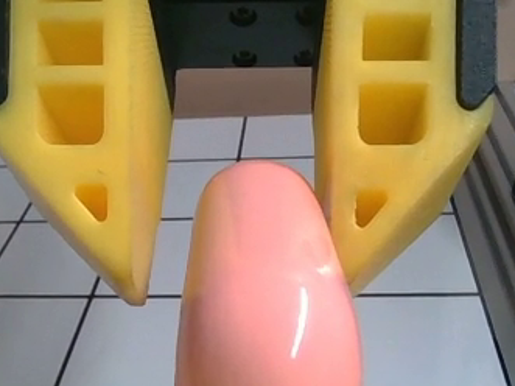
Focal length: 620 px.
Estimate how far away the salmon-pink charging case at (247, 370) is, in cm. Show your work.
Actual span ≈ 2.0 cm
Endpoints: (176, 370), (360, 370)
Apparent span = 360 - 176 = 184 px
Distance from the camera = focal length * actual span / apparent span = 620 * 2.0 / 184 = 6.7 cm
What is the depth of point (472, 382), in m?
0.396
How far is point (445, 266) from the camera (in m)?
0.483
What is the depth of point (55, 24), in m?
0.100
